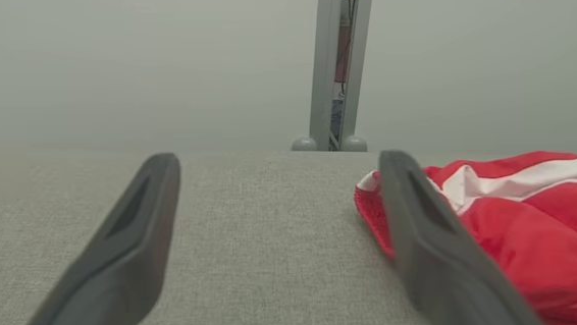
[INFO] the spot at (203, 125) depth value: 29 inches
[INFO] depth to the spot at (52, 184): 15 inches
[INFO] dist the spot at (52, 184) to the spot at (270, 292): 8 inches
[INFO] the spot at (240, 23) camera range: 26 inches
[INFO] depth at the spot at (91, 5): 26 inches
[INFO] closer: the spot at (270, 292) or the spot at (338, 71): The spot at (270, 292)
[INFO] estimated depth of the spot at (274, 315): 11 inches
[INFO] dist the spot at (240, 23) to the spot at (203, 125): 6 inches
